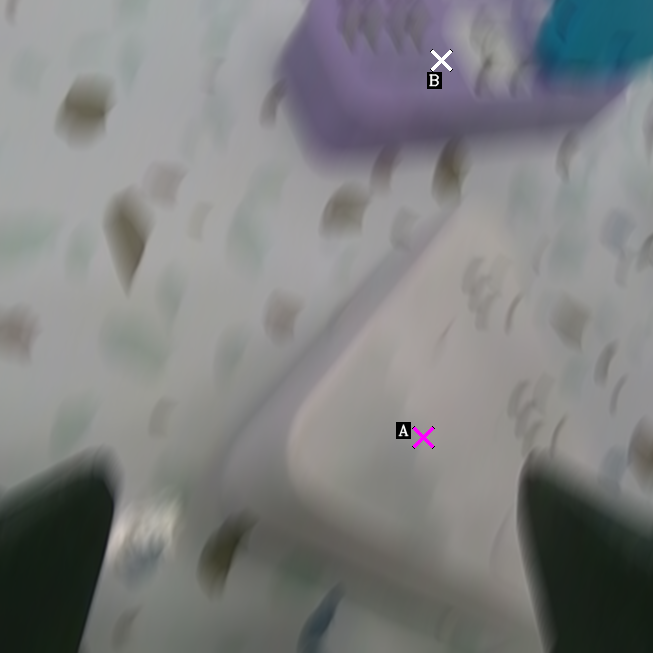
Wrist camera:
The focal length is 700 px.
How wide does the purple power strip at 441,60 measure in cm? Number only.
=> 5.7
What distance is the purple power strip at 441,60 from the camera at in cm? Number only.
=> 25.8
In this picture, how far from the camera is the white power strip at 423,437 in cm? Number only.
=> 18.3
